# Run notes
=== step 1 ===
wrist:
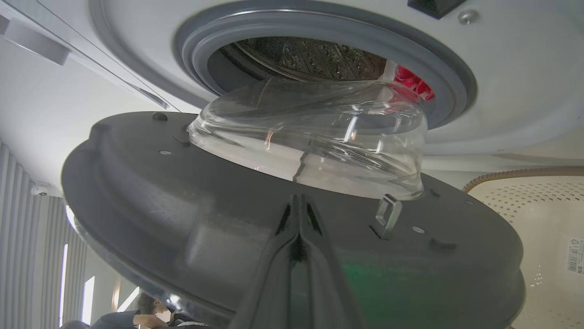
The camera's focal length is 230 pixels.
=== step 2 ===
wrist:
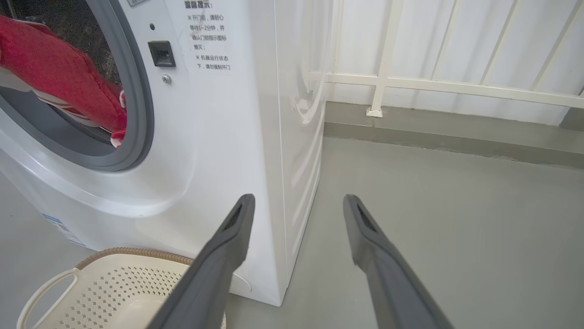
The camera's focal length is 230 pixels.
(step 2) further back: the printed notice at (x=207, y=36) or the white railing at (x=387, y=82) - the white railing
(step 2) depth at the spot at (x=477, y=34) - 79.8 centimeters
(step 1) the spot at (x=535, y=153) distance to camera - 27.7 centimeters
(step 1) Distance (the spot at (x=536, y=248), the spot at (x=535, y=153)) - 21.4 centimeters
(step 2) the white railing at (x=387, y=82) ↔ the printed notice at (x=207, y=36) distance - 91.8 centimeters
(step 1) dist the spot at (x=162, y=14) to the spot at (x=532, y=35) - 26.3 centimeters
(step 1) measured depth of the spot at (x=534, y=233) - 36.7 centimeters
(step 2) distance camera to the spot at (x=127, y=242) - 43.4 centimeters
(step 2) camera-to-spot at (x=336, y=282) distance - 48.3 centimeters
